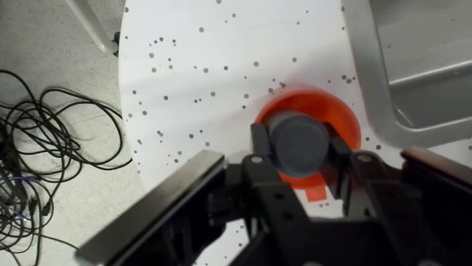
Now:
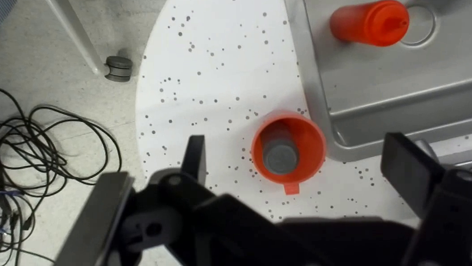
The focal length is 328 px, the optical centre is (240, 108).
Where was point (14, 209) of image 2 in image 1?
[32, 195]
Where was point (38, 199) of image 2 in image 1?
[55, 185]
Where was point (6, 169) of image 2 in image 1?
[20, 154]
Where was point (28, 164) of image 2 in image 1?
[42, 149]
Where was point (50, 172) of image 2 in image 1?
[65, 157]
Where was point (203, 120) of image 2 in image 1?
[209, 95]
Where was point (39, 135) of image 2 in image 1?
[50, 119]
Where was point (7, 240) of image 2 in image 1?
[28, 225]
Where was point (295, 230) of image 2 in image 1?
on the gripper
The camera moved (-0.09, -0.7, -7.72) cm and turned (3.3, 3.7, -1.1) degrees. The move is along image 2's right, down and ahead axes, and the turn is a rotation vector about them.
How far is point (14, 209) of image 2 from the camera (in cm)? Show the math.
Match in image 1: (32, 195)
Lens distortion: small
Corrected for the turn = (32, 195) rotated by (-3.3, -3.7, 1.1) degrees = (-5, 216)
Parallax in x = -5 - 14 = -19 px
Pixels from centre = -5 - 240 = -245 px
Depth = (focal length × move right - pixels from centre × move ahead) / parallax = (328 × (-0.09) - (-245) × (-7.72)) / (-19) = (-29.52 - 1891.4) / (-19) = -1920.92 / (-19) = 101.1 cm
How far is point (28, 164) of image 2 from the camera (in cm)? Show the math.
Match in image 1: (42, 149)
Lens distortion: small
Corrected for the turn = (42, 149) rotated by (-3.3, -3.7, 1.1) degrees = (9, 166)
Parallax in x = 9 - 28 = -19 px
Pixels from centre = 9 - 240 = -231 px
Depth = (focal length × move right - pixels from centre × move ahead) / parallax = (328 × (-0.09) - (-231) × (-7.72)) / (-19) = (-29.52 - 1783.32) / (-19) = -1812.84 / (-19) = 95.4 cm
